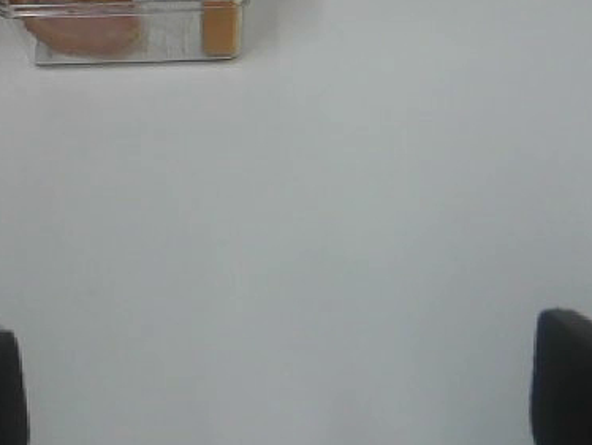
I'd like the distance from the camera to the surface at column 155, row 426. Answer in a sentence. -> The picture puts the surface at column 155, row 426 at a depth of 340 millimetres.
I'd like the distance from the camera to the surface at column 450, row 197. Answer in a sentence. -> The picture puts the surface at column 450, row 197 at a depth of 405 millimetres.
I'd like the distance from the camera to the surface at column 304, row 110. Answer in a sentence. -> The picture puts the surface at column 304, row 110 at a depth of 433 millimetres.
I'd like the distance from the camera to the surface at column 561, row 217. Answer in a sentence. -> The picture puts the surface at column 561, row 217 at a depth of 401 millimetres.
I'd like the distance from the camera to the surface at column 152, row 385. Answer in a sentence. -> The picture puts the surface at column 152, row 385 at a depth of 350 millimetres.
I'd like the distance from the camera to the surface at column 170, row 426. Answer in a sentence. -> The picture puts the surface at column 170, row 426 at a depth of 340 millimetres.
From the viewpoint of this shot, is the surface at column 124, row 225 under 300 millimetres away? -> no
Using depth, how far is the surface at column 152, row 385 from the surface at column 561, row 217? Answer in a sentence. -> The straight-line distance between the surface at column 152, row 385 and the surface at column 561, row 217 is 214 millimetres.
